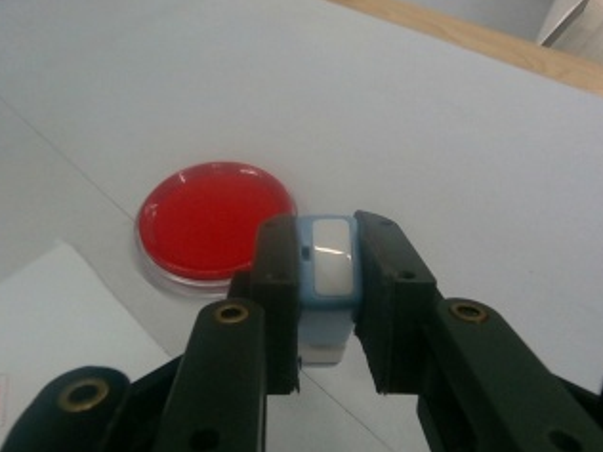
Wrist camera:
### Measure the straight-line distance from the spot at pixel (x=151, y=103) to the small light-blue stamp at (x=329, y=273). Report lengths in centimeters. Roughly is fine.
25

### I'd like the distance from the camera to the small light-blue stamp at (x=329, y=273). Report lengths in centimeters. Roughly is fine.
9

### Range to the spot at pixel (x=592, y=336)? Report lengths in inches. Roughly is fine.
7

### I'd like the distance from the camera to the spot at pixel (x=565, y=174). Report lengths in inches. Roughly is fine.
10

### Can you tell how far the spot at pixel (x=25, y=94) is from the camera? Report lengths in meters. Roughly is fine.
0.29

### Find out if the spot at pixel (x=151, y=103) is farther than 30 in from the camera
no

